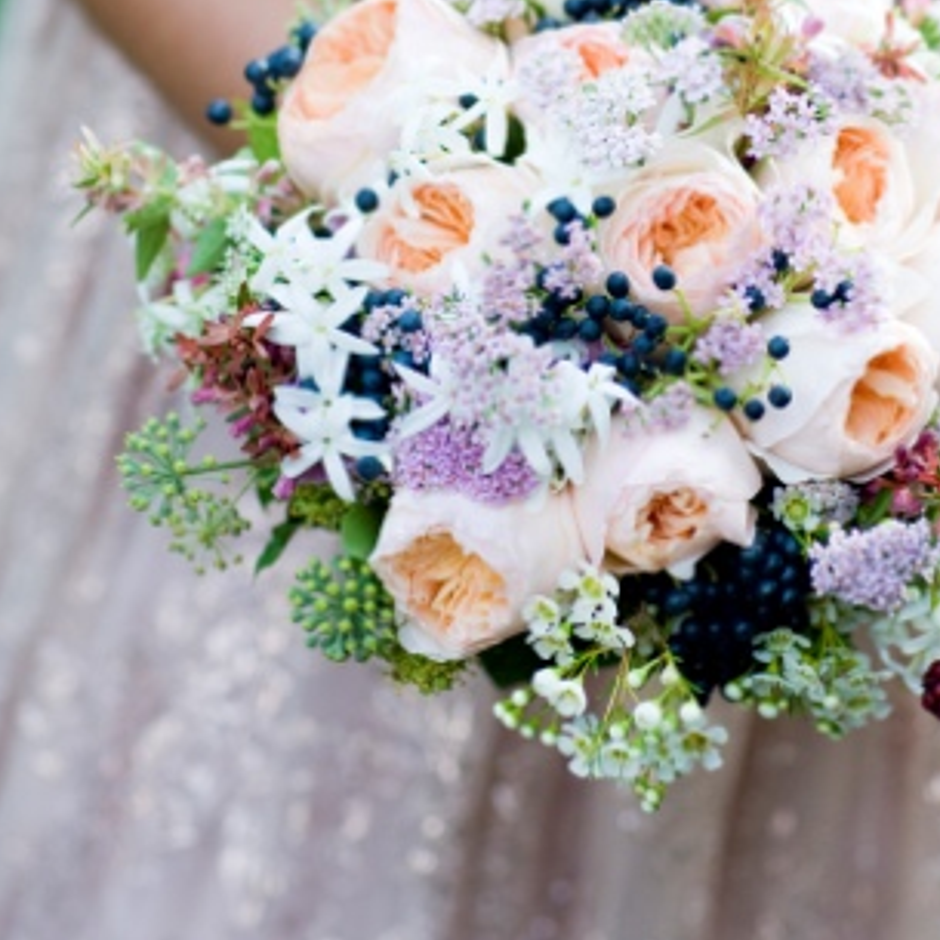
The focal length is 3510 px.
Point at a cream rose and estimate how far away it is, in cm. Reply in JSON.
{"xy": [377, 84], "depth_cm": 101.5}
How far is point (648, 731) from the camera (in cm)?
96.0
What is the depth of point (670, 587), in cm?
100.4
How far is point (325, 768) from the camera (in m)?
1.321
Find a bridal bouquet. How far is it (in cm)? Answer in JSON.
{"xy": [651, 303], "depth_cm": 97.8}
